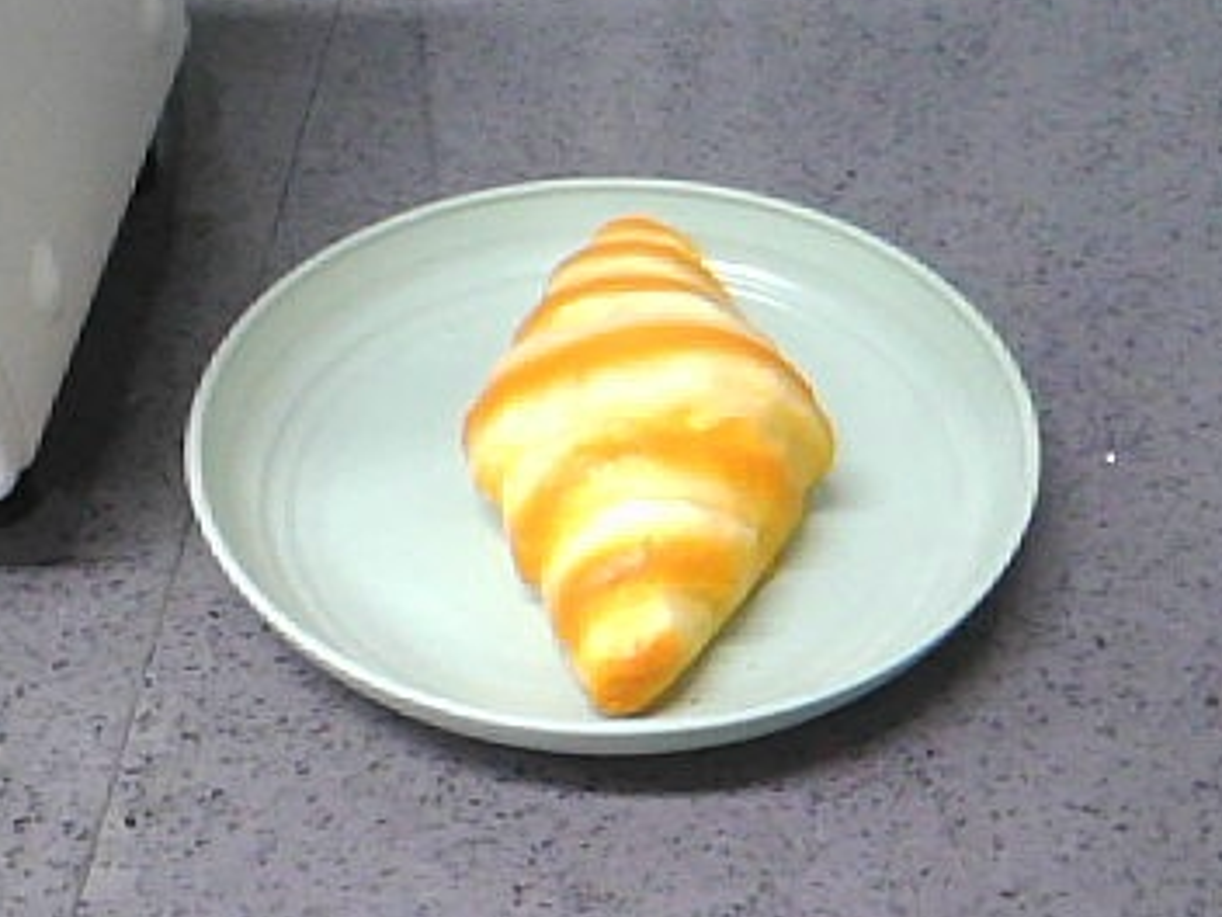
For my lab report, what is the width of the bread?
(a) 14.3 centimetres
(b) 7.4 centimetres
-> (b)
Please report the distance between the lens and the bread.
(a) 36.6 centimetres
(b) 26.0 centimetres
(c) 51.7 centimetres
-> (a)
